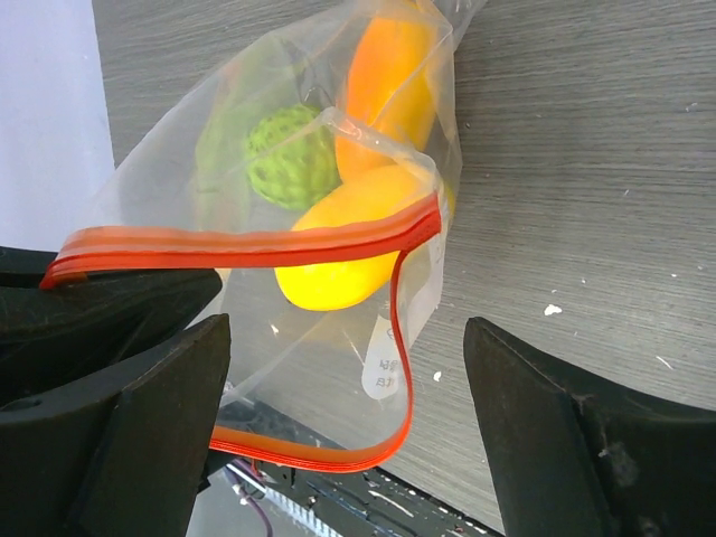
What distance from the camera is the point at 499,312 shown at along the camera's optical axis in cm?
30.0

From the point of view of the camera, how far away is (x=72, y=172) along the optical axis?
0.607 meters

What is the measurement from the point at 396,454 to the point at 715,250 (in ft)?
0.926

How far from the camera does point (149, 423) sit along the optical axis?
3.64 inches

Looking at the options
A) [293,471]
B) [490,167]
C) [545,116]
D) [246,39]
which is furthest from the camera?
[293,471]

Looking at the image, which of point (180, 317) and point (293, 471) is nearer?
point (180, 317)

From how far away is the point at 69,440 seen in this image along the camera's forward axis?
6.7 cm

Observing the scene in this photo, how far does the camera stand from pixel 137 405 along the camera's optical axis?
0.087m

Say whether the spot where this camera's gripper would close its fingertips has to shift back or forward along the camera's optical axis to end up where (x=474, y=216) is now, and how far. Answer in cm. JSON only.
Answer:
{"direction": "forward", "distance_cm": 14.7}

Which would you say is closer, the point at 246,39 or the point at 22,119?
the point at 246,39

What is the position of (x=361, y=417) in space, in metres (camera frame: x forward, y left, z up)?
(0.408, -0.009, -0.134)

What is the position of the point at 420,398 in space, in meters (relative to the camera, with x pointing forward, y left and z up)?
(0.360, -0.056, -0.103)

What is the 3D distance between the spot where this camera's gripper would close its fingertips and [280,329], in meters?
0.314

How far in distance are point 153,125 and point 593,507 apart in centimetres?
57.1

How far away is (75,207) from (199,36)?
34.0cm

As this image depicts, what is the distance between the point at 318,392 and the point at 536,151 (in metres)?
0.297

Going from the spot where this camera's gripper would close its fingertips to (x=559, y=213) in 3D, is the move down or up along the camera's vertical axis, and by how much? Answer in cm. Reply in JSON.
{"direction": "up", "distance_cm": 5.4}

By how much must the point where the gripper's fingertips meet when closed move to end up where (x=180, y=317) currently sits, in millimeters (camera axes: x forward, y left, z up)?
(26, 67, 0)

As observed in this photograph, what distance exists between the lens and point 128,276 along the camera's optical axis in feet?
0.489

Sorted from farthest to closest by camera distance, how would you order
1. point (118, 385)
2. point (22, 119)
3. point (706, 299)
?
point (22, 119), point (706, 299), point (118, 385)

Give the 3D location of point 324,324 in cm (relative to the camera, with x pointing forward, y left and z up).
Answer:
(41.0, 2.5, -4.8)

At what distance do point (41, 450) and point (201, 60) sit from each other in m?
0.458

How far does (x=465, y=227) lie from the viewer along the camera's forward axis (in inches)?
11.88

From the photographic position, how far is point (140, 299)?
0.148 metres

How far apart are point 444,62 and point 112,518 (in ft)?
0.929

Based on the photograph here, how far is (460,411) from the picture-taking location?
33.8 centimetres
